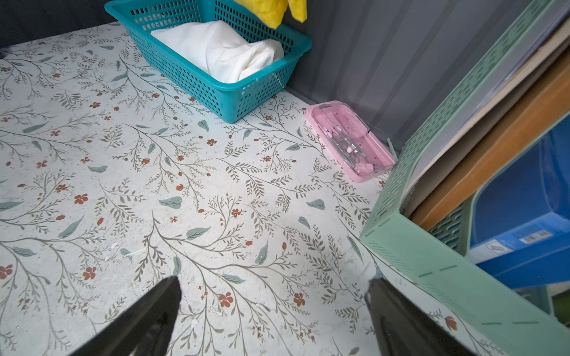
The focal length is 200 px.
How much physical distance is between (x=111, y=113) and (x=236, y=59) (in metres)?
0.257

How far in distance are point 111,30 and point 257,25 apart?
41.6cm

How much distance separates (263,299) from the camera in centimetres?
24.8

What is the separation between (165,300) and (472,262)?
287mm

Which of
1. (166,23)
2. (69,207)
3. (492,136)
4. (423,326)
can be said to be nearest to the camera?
(423,326)

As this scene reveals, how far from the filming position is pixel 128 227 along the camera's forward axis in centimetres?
27.1

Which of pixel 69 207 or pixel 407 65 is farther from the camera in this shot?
pixel 407 65

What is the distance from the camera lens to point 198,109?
41.9cm

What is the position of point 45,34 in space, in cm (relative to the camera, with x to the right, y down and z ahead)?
(-58.5, -33.0, 50.3)

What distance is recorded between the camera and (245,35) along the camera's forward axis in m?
0.492

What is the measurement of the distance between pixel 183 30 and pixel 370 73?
0.401 meters

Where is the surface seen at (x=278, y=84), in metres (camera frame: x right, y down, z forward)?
(0.004, -0.185, 0.441)

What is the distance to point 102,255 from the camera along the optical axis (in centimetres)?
24.8

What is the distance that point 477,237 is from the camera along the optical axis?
22.2 centimetres

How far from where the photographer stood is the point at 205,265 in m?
0.260

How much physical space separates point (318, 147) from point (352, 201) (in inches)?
4.82

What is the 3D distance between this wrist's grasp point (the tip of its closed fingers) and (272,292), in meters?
0.181

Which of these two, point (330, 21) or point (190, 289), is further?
point (330, 21)

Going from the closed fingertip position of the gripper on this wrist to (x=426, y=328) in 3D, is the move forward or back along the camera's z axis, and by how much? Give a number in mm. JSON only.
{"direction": "back", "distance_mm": 32}

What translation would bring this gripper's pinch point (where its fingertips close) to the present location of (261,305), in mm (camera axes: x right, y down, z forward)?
(-19, 98, 149)

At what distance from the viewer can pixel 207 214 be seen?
29.7 centimetres

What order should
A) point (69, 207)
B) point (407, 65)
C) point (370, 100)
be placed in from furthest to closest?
point (370, 100) → point (407, 65) → point (69, 207)

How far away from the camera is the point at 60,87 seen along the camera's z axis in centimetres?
39.7

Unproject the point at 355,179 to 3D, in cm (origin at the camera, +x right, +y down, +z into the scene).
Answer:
(14.4, 0.8, 36.4)

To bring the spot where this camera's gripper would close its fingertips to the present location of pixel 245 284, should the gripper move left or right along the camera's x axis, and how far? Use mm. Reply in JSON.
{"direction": "left", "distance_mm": 41}

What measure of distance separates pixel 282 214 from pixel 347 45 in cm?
32.3

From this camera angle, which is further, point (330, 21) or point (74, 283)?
point (330, 21)
